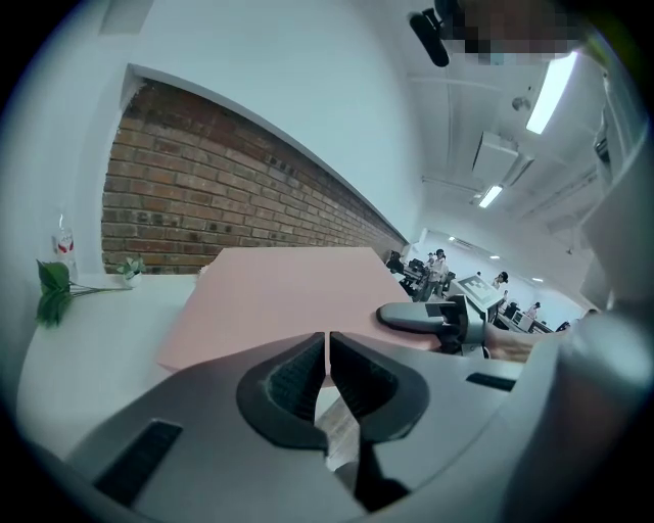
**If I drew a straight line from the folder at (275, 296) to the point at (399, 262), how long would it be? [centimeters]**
275.4 cm.

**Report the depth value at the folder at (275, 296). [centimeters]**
19.0 cm.

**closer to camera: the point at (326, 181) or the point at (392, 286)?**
The point at (392, 286).

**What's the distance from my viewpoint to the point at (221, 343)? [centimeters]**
13.5 cm.

